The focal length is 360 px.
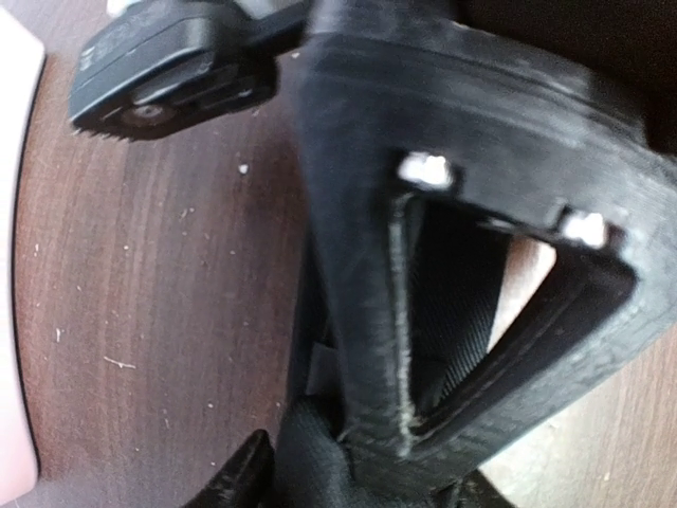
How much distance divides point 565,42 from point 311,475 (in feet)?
0.284

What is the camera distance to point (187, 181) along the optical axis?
0.120m

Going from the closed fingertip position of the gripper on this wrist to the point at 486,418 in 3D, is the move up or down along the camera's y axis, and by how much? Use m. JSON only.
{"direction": "up", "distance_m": 0.028}

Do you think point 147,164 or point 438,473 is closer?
point 438,473

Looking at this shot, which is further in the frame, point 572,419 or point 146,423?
point 146,423

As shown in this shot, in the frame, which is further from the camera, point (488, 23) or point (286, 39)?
point (286, 39)

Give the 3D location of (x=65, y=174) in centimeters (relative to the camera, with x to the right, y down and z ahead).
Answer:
(-14.0, -4.5, 13.4)

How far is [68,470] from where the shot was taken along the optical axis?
11.7 centimetres

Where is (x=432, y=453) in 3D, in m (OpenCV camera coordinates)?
(0.015, 0.035, 0.058)

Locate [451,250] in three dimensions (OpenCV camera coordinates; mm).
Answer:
(29, -4, 99)

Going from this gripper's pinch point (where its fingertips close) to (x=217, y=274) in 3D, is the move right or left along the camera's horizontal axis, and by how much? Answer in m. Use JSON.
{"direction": "left", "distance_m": 0.045}

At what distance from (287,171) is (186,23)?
0.065 meters

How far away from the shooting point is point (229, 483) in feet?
0.211

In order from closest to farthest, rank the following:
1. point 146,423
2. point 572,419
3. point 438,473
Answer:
1. point 438,473
2. point 572,419
3. point 146,423

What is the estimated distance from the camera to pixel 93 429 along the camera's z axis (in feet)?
0.381

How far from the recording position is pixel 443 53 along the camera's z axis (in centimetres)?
3.4

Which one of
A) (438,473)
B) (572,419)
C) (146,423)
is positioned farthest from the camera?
(146,423)

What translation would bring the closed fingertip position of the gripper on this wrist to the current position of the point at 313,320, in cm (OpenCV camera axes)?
(-1.1, -3.7, 1.1)

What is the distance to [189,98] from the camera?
0.066 m

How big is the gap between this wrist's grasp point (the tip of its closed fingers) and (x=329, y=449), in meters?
0.027

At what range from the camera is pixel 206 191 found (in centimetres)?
11.8

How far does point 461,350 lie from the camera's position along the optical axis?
0.307 feet

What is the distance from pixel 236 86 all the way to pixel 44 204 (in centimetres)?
14.8

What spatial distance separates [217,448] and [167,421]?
0.073 ft

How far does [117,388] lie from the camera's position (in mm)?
116

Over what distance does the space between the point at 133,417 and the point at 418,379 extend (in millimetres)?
109
